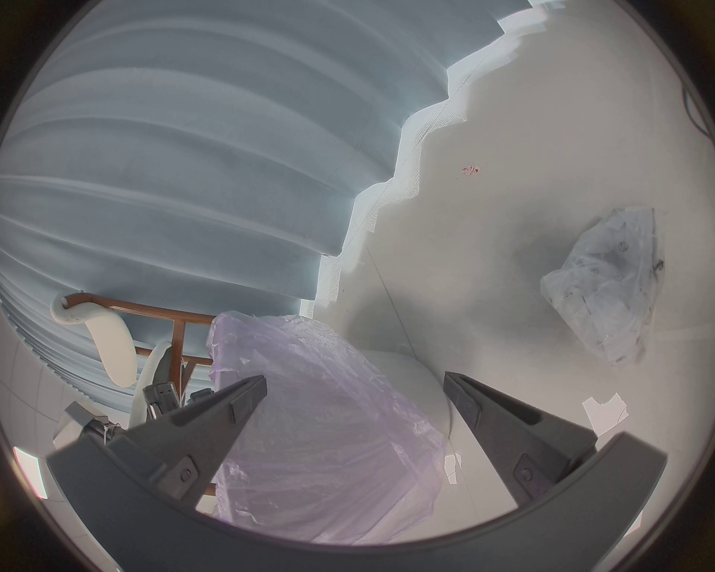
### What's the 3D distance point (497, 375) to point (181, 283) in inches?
around 28.1 in

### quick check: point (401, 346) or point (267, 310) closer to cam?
point (401, 346)

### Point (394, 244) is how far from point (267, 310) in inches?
around 16.8 in

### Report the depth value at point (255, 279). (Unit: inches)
around 19.2 in

